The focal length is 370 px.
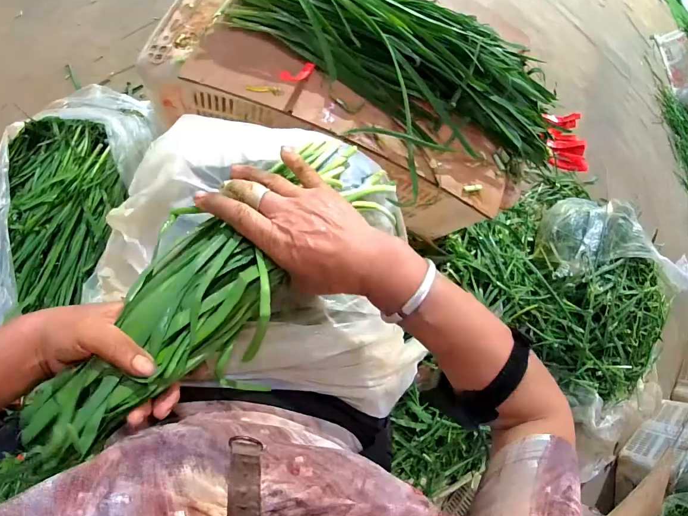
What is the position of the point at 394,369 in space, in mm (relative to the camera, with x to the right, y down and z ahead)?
(61, 126, 403)

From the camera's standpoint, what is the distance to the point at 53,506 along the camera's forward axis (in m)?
0.112

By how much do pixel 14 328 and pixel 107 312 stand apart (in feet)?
0.255

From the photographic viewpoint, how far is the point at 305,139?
38.3 centimetres

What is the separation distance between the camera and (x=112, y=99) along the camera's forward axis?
57.2 cm

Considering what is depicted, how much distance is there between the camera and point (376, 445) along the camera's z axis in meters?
0.378

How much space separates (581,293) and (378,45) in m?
0.667

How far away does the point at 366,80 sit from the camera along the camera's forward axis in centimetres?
42.3

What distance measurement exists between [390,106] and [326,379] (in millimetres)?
334

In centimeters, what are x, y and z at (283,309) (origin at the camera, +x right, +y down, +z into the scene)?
(-5.8, 4.9, 34.5)

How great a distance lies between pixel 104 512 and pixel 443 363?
0.861ft

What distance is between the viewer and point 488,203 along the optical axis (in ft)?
1.519

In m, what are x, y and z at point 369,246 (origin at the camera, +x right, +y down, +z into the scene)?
(0.019, -0.009, 0.276)

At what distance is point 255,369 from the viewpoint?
0.317 meters

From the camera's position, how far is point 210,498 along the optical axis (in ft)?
0.532

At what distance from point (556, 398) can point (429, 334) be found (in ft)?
0.427

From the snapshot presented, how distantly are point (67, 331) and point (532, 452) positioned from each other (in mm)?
341

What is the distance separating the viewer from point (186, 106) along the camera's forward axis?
1.551ft
